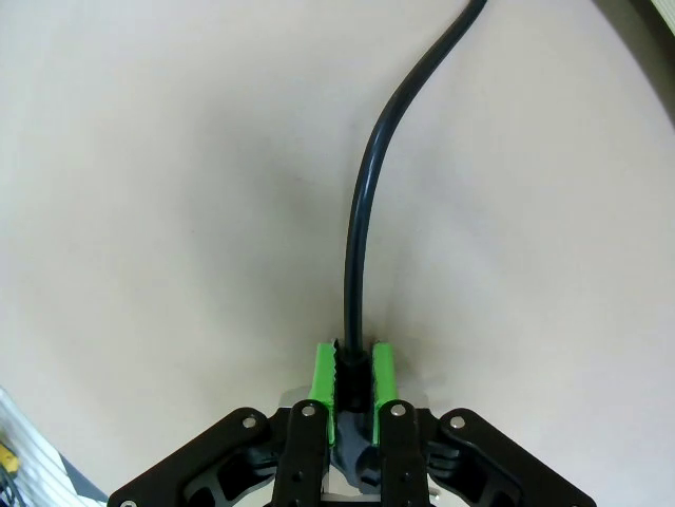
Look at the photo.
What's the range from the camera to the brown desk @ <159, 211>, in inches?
6 in.
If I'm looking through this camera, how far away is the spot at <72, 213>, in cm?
15 cm.
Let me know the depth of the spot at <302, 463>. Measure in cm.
8 cm.
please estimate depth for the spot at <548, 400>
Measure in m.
0.17 m.
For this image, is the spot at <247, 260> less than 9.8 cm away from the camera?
No.
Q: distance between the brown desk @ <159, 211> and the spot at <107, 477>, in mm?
166 mm.
